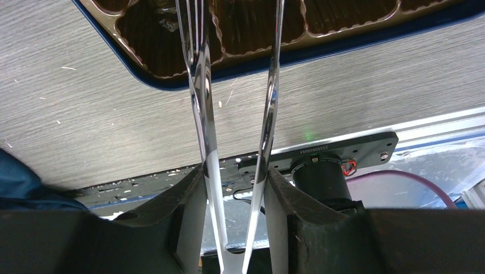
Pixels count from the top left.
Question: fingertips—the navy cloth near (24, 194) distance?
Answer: 320 millimetres

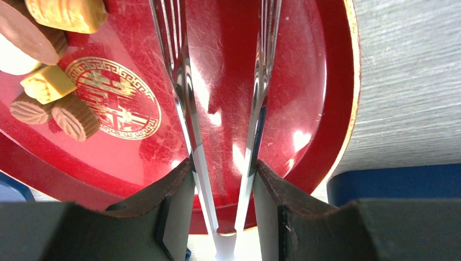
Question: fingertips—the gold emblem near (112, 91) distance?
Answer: 88 millimetres

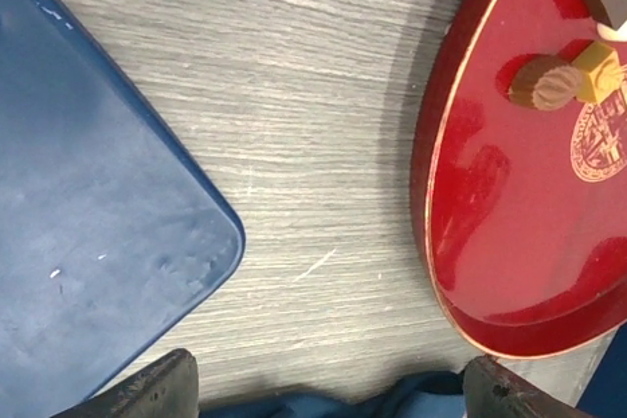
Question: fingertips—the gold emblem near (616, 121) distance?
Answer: 272 millimetres

